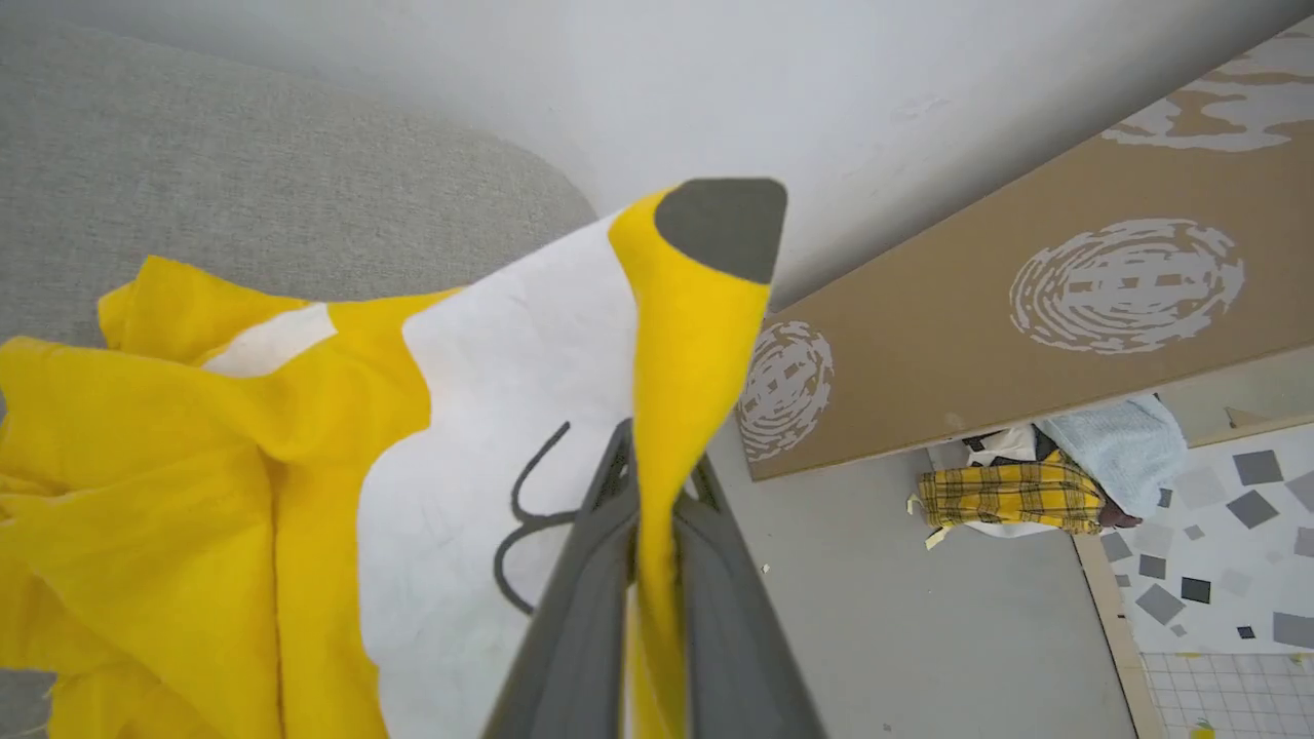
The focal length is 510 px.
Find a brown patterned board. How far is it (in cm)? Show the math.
Pixel: (1026, 307)
Edges: (1000, 189), (1115, 396)
Apparent size = sqrt((1115 - 1000)^2 + (396 - 189)^2) = 237 px
Physical size ≈ 22.4 cm
Depth = focal length * physical size / apparent size = 510 * 22.4 / 237 = 48.2 cm
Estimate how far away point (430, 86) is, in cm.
37.1
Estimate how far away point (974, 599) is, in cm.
111.7
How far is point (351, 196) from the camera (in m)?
0.257
